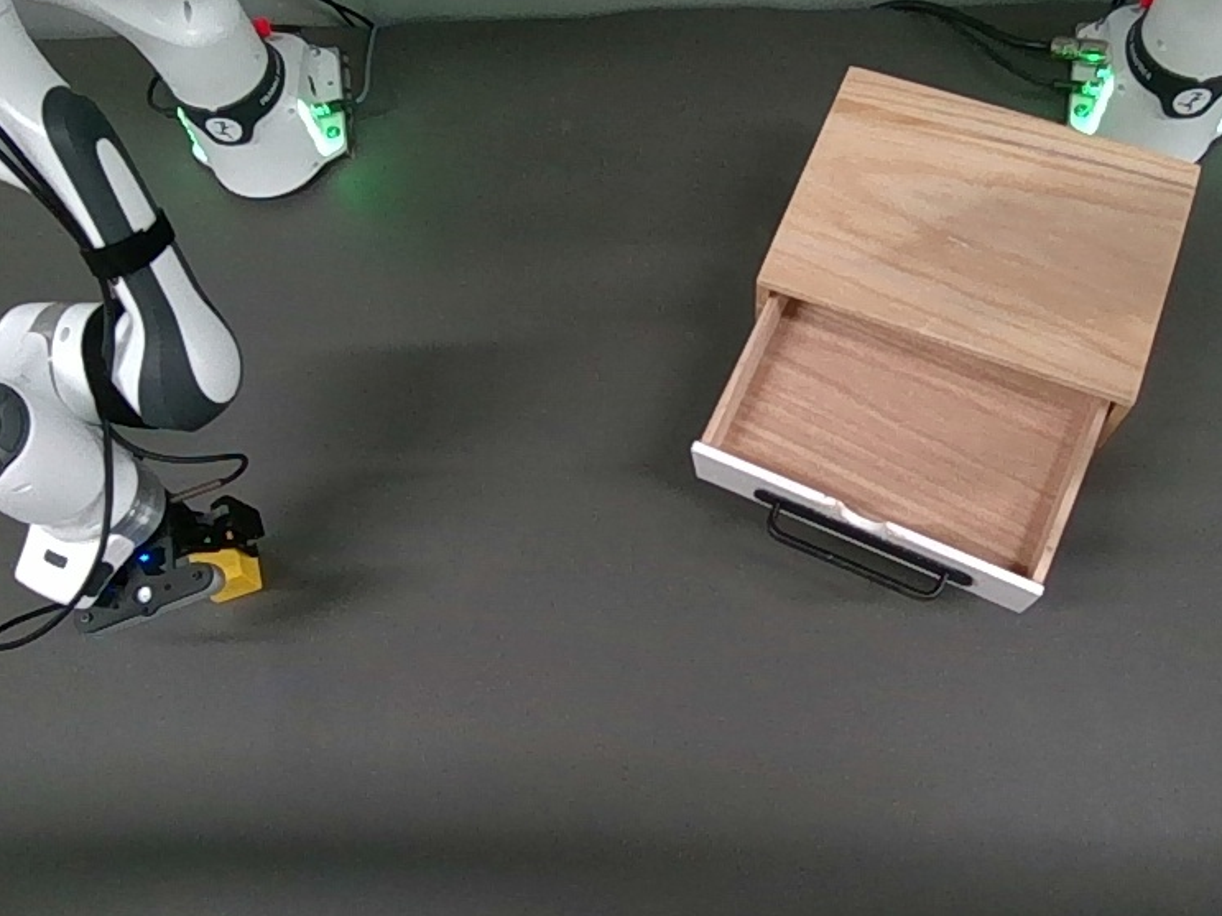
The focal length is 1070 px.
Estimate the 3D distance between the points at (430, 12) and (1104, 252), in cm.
89.0
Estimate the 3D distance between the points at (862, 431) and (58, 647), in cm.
82.8
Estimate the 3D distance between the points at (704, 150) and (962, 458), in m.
0.513
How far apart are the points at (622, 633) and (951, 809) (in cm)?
35.3
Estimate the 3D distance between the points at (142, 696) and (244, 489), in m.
0.230
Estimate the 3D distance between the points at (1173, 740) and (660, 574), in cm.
51.2
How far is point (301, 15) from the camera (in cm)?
135.8
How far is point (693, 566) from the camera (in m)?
1.089
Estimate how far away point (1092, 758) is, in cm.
100.2
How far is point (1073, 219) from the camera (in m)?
0.964
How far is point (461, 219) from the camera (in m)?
1.244
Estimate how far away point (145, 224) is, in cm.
75.4
